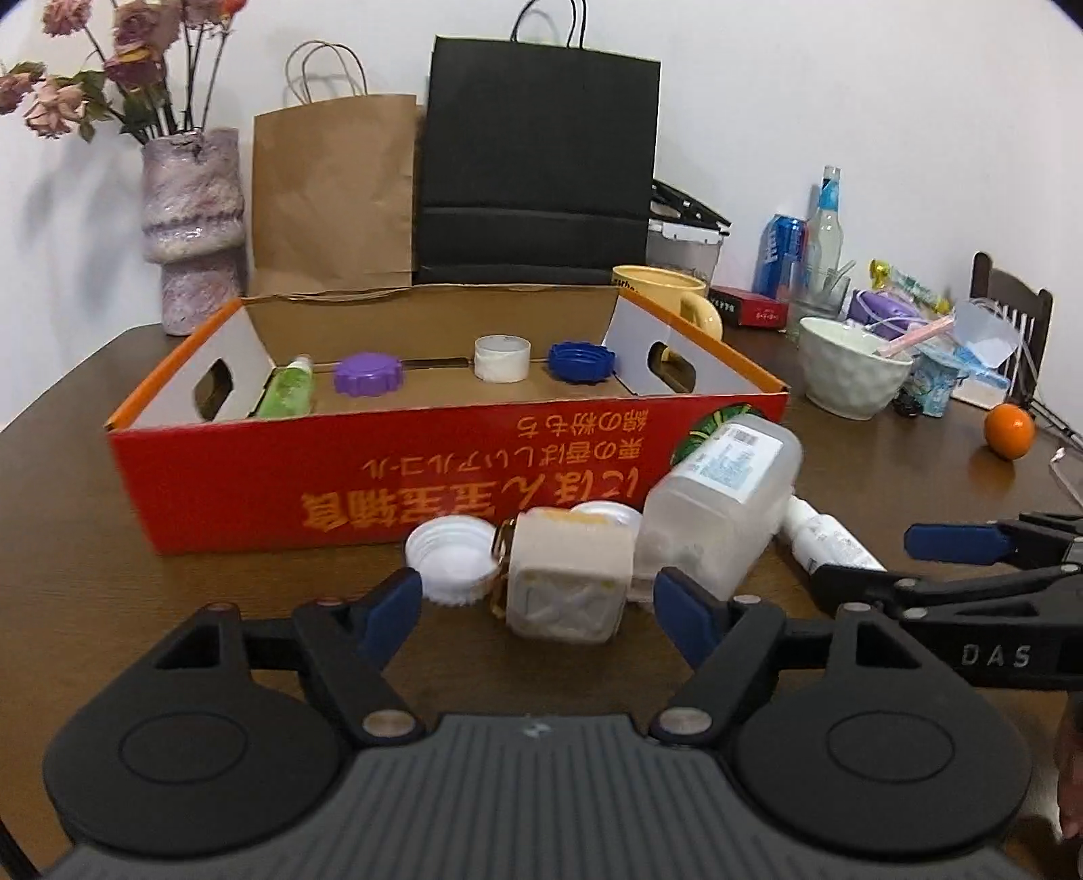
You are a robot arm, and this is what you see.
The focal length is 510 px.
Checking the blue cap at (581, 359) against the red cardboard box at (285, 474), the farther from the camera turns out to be the blue cap.
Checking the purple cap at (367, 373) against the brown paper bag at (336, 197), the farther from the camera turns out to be the brown paper bag.
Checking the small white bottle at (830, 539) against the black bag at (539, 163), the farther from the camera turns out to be the black bag.
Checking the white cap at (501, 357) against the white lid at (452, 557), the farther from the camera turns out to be the white cap.
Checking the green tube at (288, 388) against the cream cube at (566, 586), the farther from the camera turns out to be the green tube.
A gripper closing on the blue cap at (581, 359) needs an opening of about 5.5 centimeters.
